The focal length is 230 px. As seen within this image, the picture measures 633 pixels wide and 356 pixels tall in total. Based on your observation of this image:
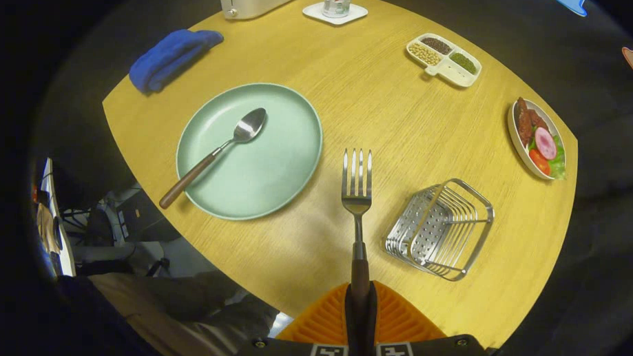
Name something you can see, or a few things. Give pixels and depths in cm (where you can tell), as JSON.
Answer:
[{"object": "green plate", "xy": [275, 173], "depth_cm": 30.0}, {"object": "blue cloth", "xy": [171, 57]}, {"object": "divided tray", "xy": [444, 60], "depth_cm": 35.1}, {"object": "counter", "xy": [371, 96], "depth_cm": 33.5}, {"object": "coaster", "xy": [353, 14]}, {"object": "spoon", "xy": [220, 150], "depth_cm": 29.2}]

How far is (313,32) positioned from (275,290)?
1.767ft

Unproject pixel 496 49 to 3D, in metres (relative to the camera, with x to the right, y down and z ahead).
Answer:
(0.433, -0.411, 0.351)

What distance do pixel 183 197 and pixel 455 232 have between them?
40.9cm

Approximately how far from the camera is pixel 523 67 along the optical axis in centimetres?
32.3

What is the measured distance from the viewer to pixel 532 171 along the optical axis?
284mm

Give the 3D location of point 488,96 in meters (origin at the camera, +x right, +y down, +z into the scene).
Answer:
(0.341, -0.208, 0.340)

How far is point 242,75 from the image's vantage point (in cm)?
35.9

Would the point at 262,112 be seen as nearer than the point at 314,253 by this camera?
No

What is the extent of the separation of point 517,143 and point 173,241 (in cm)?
148.1

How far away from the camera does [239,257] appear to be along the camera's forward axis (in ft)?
0.916

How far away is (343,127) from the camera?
321 millimetres

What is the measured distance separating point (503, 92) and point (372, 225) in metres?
0.457

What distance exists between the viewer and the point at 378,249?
273 millimetres

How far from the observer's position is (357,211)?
175 millimetres

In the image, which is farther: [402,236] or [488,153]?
[488,153]

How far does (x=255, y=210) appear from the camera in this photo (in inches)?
10.94

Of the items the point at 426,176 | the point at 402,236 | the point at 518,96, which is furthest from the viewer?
the point at 518,96
